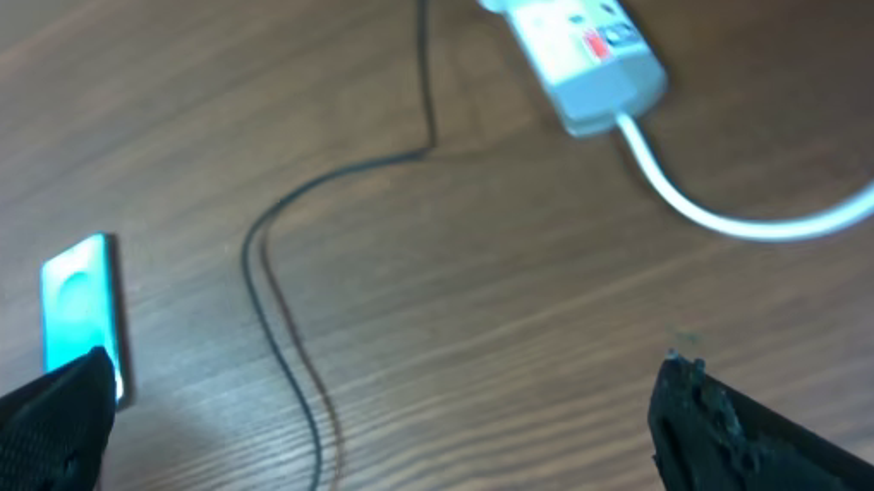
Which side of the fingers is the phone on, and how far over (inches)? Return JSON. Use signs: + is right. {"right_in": -10.0}
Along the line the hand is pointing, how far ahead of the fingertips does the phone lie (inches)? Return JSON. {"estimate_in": 12.1}
